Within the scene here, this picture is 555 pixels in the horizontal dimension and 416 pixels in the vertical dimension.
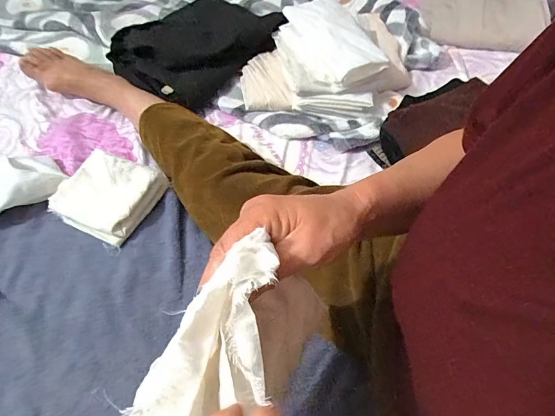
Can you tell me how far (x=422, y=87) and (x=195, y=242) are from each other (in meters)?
0.540

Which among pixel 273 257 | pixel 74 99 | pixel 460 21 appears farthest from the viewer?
pixel 460 21

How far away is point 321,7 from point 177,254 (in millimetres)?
502

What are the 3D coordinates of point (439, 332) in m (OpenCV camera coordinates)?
(0.162, 0.124, 0.377)

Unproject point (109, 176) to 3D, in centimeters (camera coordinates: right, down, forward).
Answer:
(-26.2, -5.0, 58.6)

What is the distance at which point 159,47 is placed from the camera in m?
0.728

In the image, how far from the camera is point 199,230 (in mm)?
575

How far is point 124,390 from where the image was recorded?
1.449ft

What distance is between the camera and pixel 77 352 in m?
0.468

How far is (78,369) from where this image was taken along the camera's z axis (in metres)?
0.457

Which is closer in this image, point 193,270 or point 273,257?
point 273,257

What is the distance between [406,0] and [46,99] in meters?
0.901

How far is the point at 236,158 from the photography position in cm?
54.3

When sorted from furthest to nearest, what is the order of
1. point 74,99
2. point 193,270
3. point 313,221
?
1. point 74,99
2. point 193,270
3. point 313,221

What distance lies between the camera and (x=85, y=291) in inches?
20.32

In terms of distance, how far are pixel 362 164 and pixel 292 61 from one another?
0.219m

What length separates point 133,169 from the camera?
1.926ft

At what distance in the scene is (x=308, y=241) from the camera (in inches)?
10.05

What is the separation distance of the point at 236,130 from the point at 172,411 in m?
0.582

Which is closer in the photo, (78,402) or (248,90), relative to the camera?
(78,402)

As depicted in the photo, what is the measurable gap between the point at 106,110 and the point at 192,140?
0.271 m

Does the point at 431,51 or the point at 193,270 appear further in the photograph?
the point at 431,51

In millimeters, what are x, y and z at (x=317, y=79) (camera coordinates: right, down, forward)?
(67, -217, 645)
